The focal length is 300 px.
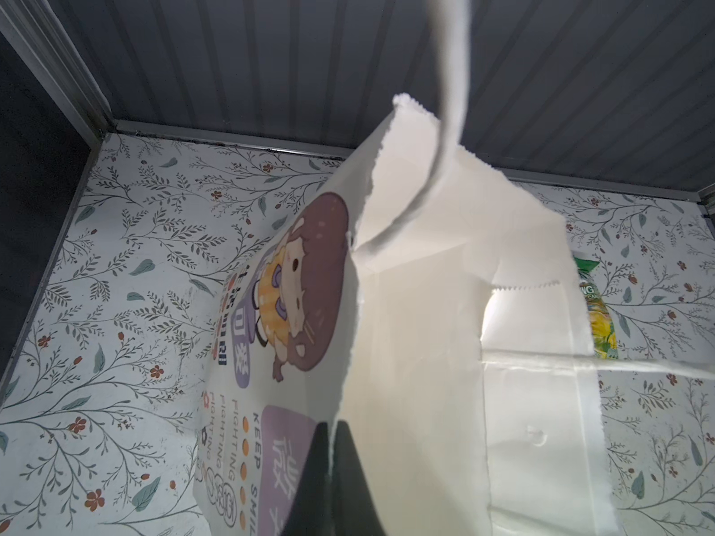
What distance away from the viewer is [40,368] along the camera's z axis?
12.56 inches

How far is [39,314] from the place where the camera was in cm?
33.7

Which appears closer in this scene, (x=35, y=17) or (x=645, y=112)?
(x=35, y=17)

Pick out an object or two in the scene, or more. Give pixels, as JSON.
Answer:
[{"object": "white cord handle", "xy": [448, 140]}]

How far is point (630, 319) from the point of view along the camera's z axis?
527 mm

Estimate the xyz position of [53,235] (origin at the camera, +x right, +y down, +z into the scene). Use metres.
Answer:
(-0.441, -0.044, 0.396)

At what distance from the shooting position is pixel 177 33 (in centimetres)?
37.6

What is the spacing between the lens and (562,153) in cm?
59.7

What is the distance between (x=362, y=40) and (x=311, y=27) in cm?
6.9

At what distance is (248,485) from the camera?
142 mm

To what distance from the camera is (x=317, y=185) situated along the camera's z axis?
49.5 centimetres

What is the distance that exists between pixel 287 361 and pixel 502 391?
6.42 inches

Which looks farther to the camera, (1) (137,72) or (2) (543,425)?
(1) (137,72)

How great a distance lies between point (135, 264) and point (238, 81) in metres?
0.291

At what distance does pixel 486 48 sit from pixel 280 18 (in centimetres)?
27.3

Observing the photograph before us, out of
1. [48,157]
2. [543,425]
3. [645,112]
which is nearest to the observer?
[543,425]

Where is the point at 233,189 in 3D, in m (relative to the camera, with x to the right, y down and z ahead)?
(-0.196, -0.116, 0.458)

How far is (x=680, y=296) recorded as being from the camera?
0.566 metres
